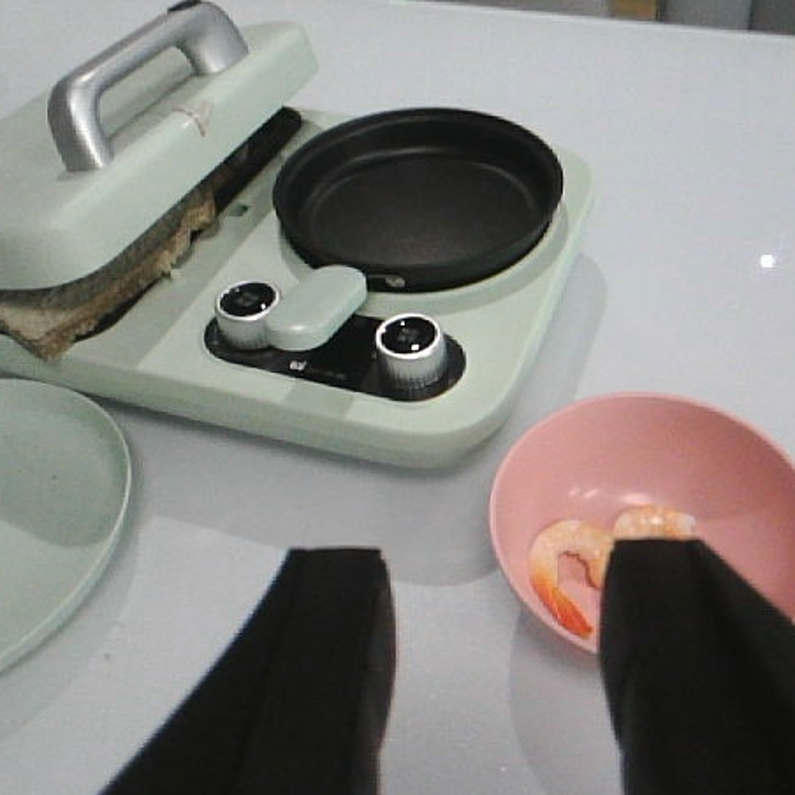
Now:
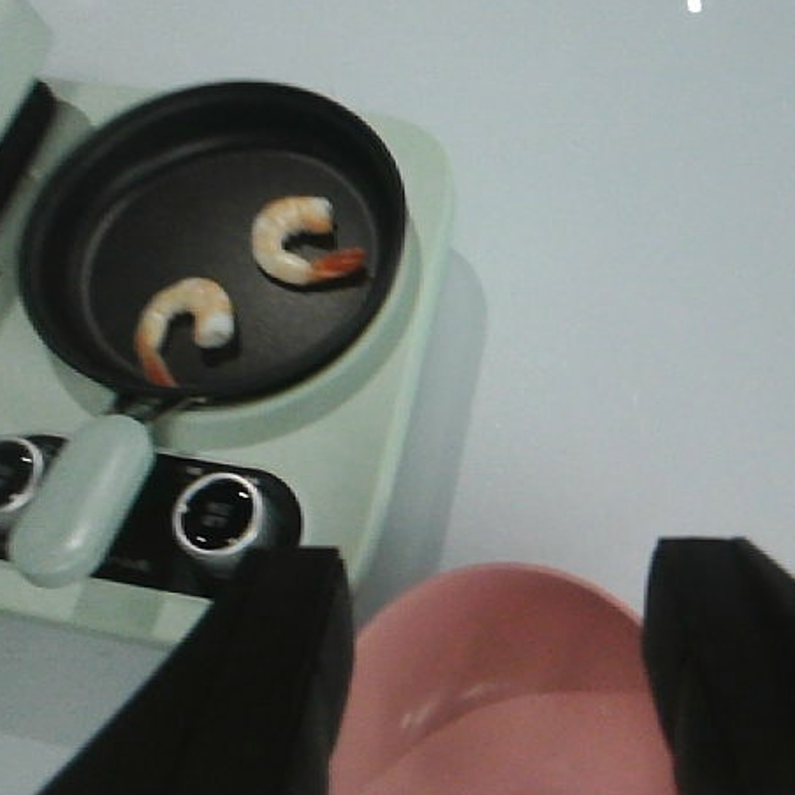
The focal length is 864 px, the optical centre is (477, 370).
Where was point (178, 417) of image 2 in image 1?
[376, 295]
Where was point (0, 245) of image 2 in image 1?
[253, 192]
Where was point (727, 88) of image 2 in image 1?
out of view
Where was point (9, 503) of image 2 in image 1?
[254, 315]
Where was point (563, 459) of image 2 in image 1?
[666, 395]
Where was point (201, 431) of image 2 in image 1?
[393, 305]
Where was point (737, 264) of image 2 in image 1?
out of view
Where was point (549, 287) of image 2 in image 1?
[660, 286]
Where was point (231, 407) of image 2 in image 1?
[416, 292]
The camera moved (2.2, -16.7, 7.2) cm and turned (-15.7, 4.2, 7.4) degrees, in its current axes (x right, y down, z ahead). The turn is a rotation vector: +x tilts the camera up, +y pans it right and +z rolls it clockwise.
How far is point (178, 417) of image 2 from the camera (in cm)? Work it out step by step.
Same point in image 1: (376, 295)
Lens distortion: small
Without the rotation = (376, 295) rotated by (15.7, -4.2, -7.4) degrees = (277, 62)
Parallax in y = 62 − 417 = -355 px
Pixels from centre = 62 − 370 = -308 px
Depth = (focal length × move down − pixels from centre × move ahead) / parallax = (864 × (-16.7) − (-308) × 7.2) / (-355) = (-14428.8 − (-2217.6)) / (-355) = -12211.2 / (-355) = 34.4 cm
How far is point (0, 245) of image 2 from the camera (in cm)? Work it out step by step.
Same point in image 1: (253, 192)
Lens distortion: small
Without the rotation = (253, 192) rotated by (15.7, -4.2, -7.4) degrees = (117, -44)
Parallax in y = -44 − 245 = -289 px
Pixels from centre = -44 − 370 = -414 px
Depth = (focal length × move down − pixels from centre × move ahead) / parallax = (864 × (-16.7) − (-414) × 7.2) / (-289) = (-14428.8 − (-2980.8)) / (-289) = -11448 / (-289) = 39.6 cm
